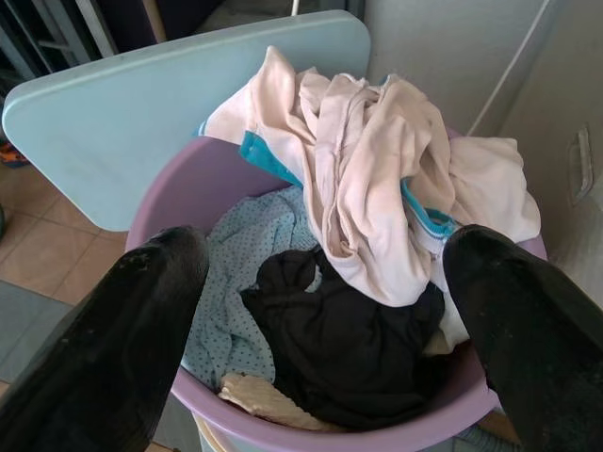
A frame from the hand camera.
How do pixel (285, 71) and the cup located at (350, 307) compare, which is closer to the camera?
no cup in this image
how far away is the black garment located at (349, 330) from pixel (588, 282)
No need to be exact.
21 centimeters
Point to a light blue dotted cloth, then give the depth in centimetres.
(236, 273), 38 centimeters
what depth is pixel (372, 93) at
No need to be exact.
32 centimeters
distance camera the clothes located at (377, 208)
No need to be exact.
27 centimeters
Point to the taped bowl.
not in frame
